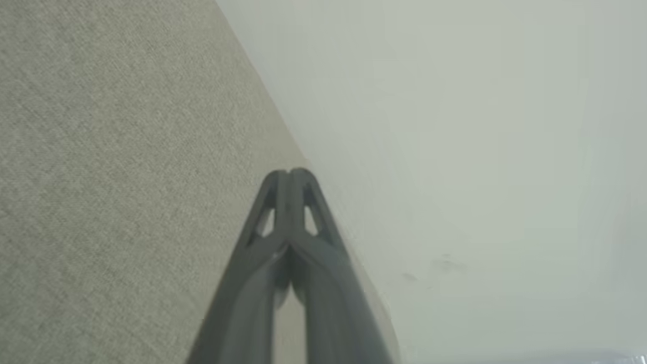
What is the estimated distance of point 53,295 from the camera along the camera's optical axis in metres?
0.110

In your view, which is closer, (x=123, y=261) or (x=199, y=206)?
(x=123, y=261)

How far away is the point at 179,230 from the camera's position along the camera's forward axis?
0.511 ft

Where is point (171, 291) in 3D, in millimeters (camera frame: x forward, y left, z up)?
(146, 54, -39)

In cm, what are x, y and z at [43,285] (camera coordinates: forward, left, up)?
(10.8, 7.6, -2.8)

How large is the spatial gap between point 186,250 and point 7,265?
62 mm

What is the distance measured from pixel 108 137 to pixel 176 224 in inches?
1.61

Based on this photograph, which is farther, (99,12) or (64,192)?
(99,12)

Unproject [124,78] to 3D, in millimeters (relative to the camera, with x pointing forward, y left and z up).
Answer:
(149, 75, 39)

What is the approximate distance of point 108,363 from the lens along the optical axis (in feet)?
0.394

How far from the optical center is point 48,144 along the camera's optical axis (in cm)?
11.7

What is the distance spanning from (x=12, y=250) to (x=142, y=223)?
4.2cm

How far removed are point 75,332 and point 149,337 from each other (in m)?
0.026

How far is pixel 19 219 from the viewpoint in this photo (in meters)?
0.106

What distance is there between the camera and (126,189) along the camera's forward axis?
0.455 feet

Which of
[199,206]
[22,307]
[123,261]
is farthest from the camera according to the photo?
[199,206]

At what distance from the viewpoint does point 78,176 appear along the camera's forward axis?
123mm

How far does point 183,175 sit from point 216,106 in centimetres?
5.0

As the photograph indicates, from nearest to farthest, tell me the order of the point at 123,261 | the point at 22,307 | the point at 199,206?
the point at 22,307 < the point at 123,261 < the point at 199,206

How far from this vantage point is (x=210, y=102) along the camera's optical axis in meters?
0.197

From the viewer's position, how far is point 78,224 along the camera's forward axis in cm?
12.1

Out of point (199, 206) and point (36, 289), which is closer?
point (36, 289)

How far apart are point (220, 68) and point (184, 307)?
12.6 cm
